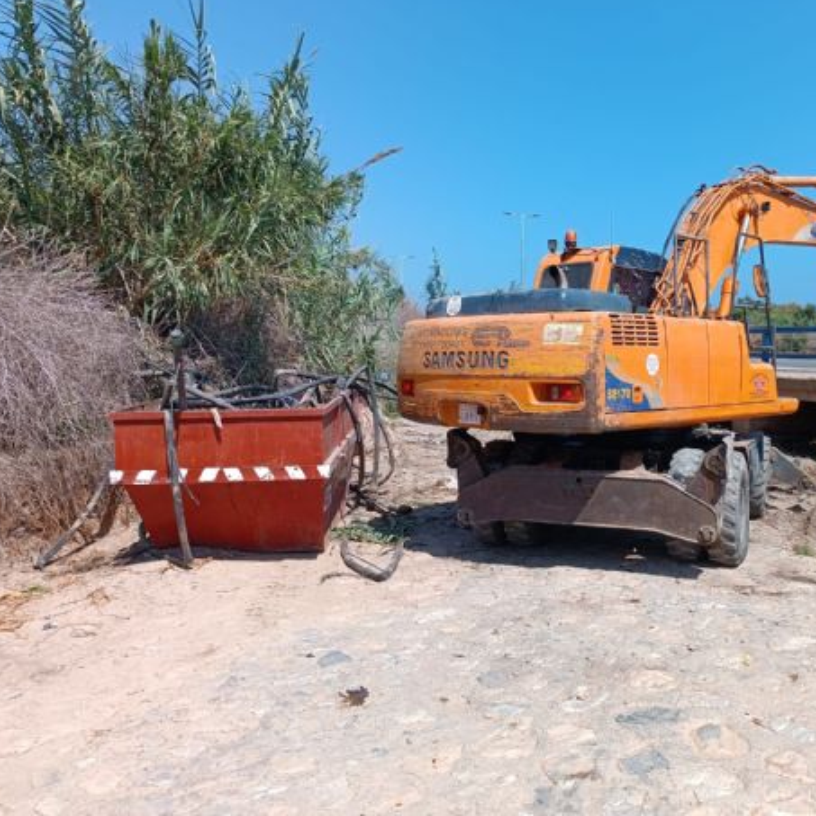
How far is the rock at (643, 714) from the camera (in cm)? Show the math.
Opposite edges: (615, 719), (680, 712)
True size ≈ 28.9 cm
Size in pixels = √((680 - 615)² + (719 - 712)²) = 65 px
Focal length ≈ 890 px
Distance = focal length · true size / size in pixels = 890 · 28.9 / 65 = 395.7 cm
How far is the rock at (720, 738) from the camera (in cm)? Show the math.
Opposite edges: (692, 739), (747, 742)
True size ≈ 22.5 cm
Size in pixels = √((747 - 692)² + (742 - 739)²) = 55 px
Distance = focal length · true size / size in pixels = 890 · 22.5 / 55 = 364.1 cm
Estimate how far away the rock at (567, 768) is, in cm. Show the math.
Opposite edges: (544, 770), (596, 765)
True size ≈ 20.5 cm
Size in pixels = √((596 - 544)² + (770 - 765)²) = 52 px
Distance = focal length · true size / size in pixels = 890 · 20.5 / 52 = 350.9 cm
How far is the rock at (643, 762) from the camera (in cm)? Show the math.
Opposite edges: (623, 770), (664, 755)
True size ≈ 16.9 cm
Size in pixels = √((664 - 623)² + (770 - 755)²) = 44 px
Distance = focal length · true size / size in pixels = 890 · 16.9 / 44 = 341.8 cm
